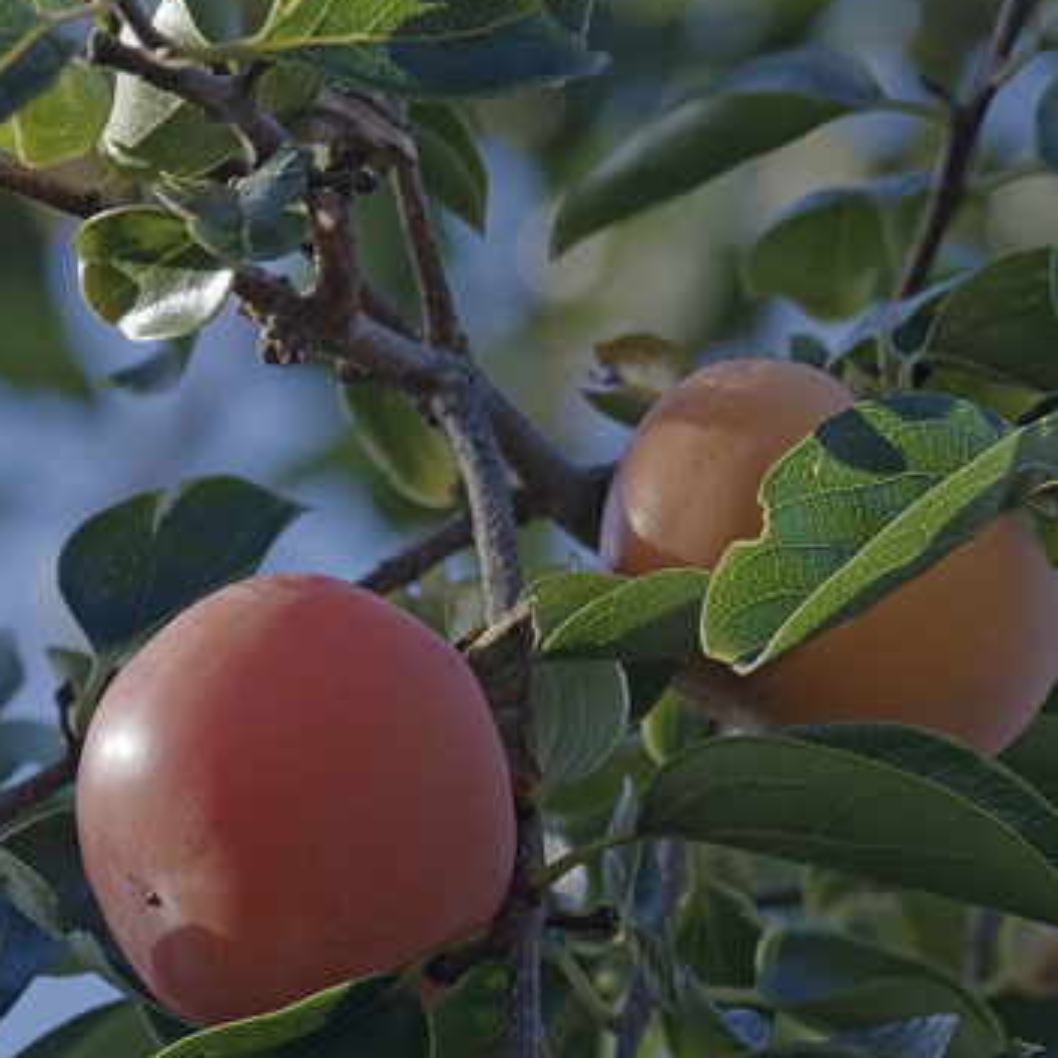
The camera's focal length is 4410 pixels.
- Depth reading at the persimmon fruit at x=290, y=798 (centimetres)? Number only.
= 71
- Estimate the persimmon fruit at x=290, y=798's real width, not how big it looks in the image. Measure in centimetres. Number only.
= 7
